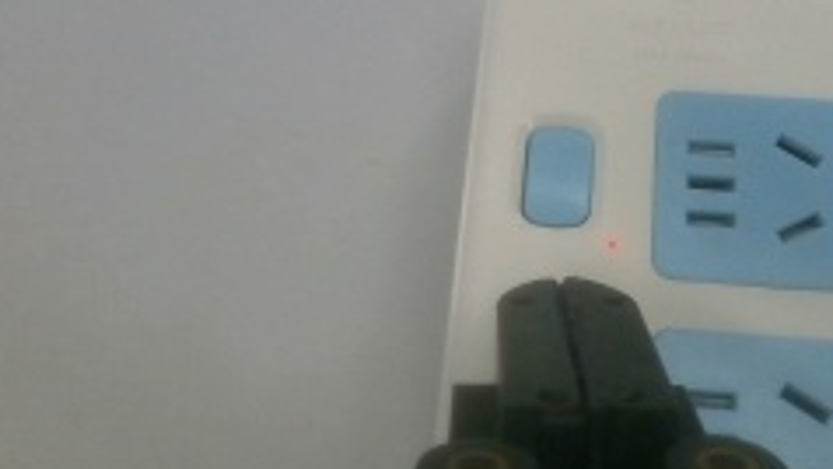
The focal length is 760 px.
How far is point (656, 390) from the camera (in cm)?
7.8
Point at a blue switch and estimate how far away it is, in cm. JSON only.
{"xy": [558, 176], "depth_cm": 12.7}
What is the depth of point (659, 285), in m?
0.120
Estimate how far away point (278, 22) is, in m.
0.173
